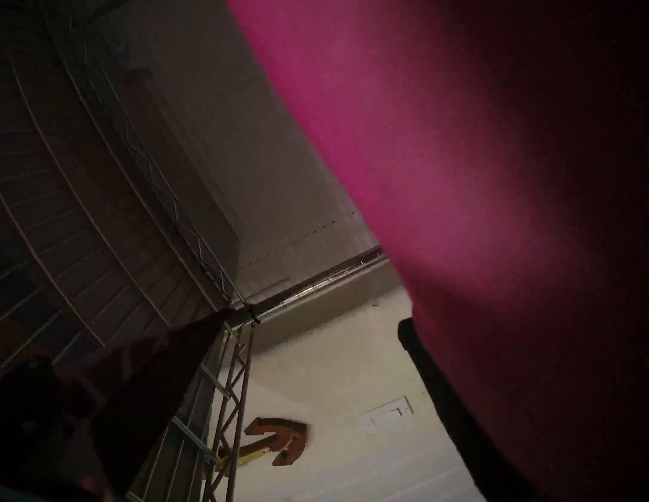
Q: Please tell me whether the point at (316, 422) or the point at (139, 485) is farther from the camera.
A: Farther: the point at (316, 422)
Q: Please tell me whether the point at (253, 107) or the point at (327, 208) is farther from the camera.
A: Farther: the point at (327, 208)
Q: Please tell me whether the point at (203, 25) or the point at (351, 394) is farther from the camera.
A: Farther: the point at (351, 394)
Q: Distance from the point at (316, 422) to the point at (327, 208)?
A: That's roughly 18.5 inches.
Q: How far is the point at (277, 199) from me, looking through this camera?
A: Roughly 21.8 inches.
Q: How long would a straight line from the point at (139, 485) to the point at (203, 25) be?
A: Straight line: 23.4 inches.
